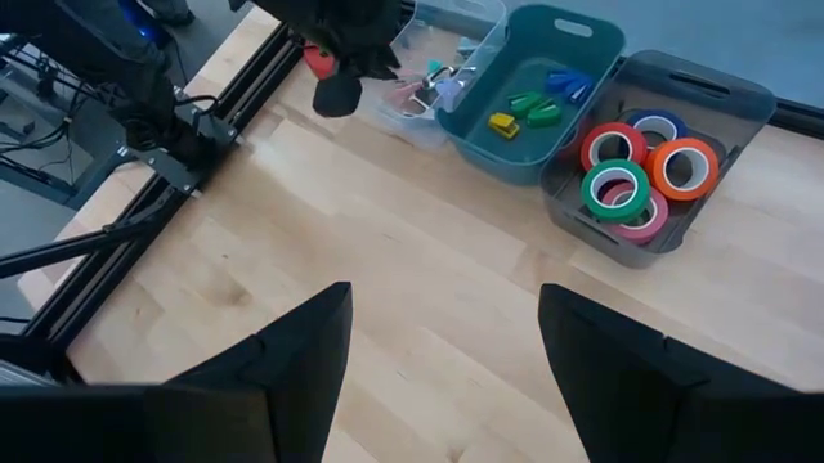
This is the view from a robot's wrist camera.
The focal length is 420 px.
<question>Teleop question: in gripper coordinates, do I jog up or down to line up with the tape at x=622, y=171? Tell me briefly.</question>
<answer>Move the gripper down.</answer>
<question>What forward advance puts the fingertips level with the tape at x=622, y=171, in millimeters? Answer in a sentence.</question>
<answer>The tape at x=622, y=171 lies ahead of the gripper tips, along the gripper axis, by 311 millimeters.</answer>
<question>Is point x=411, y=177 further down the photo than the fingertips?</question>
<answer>No.</answer>
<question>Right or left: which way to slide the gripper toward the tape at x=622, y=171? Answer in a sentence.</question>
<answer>To line up with the tape at x=622, y=171, the gripper must shift right.</answer>
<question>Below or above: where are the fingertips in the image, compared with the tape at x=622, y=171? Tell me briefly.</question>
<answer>The fingertips appear below the tape at x=622, y=171 in the image.</answer>
